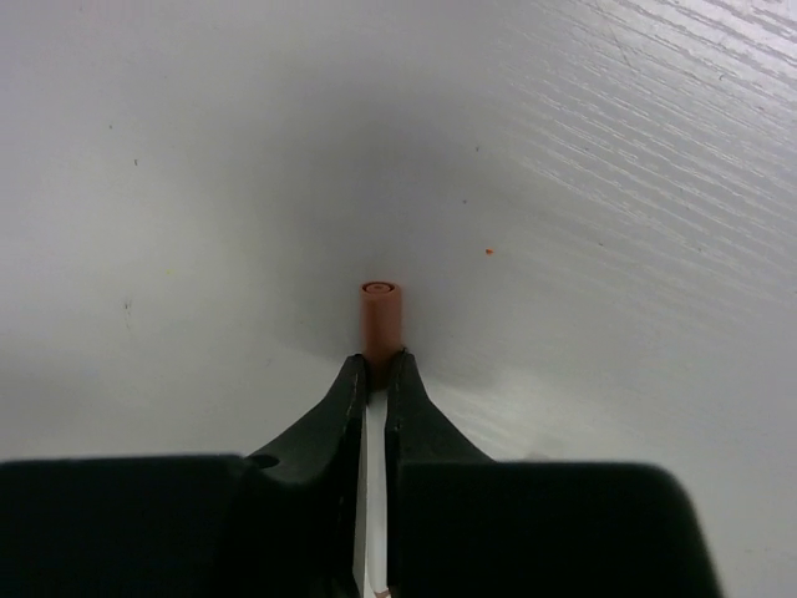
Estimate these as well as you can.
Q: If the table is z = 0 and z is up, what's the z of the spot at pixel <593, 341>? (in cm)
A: 0.0 centimeters
